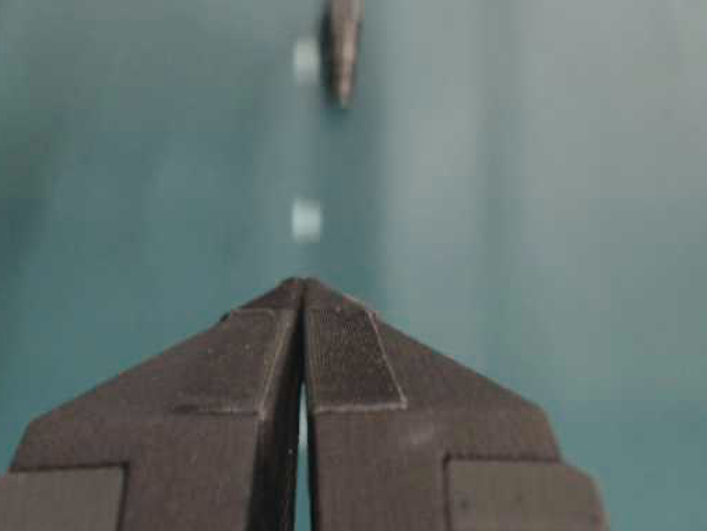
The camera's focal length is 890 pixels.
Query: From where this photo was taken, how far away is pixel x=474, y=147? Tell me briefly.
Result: Roughly 40.0 cm from the viewpoint.
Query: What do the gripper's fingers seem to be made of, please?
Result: They seem to be made of dark plastic with a finely ridged surface.
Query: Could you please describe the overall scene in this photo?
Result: A pair of dark gripper jaws comes up from the bottom of the photo, with the tips meeting near the middle. Behind them is a blurry teal surface with pale reflections and small light patches. A narrow, dark, pointed object reaches in from the top edge.
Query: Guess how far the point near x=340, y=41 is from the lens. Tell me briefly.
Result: The depth is 41.3 cm.
